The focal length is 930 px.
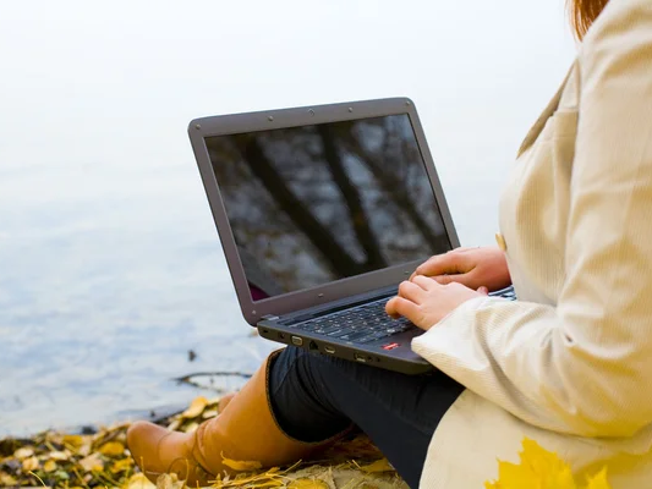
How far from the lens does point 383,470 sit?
4.46ft

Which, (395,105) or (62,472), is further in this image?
(62,472)

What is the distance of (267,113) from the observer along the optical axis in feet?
4.58

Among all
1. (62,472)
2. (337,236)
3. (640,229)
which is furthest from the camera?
(62,472)

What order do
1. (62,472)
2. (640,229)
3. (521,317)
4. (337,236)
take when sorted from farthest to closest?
(62,472) → (337,236) → (521,317) → (640,229)

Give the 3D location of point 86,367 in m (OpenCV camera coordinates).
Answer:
(-0.60, 0.31, 2.31)

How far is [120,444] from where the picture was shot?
2.28m

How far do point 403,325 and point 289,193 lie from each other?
1.11 feet

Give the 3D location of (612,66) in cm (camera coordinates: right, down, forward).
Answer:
(23, -14, 74)

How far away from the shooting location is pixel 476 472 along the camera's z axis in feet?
2.98

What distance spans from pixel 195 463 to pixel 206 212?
105cm

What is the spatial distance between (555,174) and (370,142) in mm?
713

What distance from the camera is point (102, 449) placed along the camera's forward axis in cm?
227

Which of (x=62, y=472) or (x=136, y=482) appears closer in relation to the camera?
(x=136, y=482)

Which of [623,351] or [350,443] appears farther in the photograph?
[350,443]

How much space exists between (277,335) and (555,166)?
491 mm

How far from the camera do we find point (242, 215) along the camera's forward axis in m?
1.32

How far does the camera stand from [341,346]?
1.05 metres

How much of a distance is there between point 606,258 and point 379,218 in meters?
0.76

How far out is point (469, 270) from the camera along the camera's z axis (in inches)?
48.5

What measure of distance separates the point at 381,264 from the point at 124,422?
3.70 ft

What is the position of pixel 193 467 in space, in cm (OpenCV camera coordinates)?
(-21, 35, 145)

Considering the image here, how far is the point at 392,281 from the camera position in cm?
146
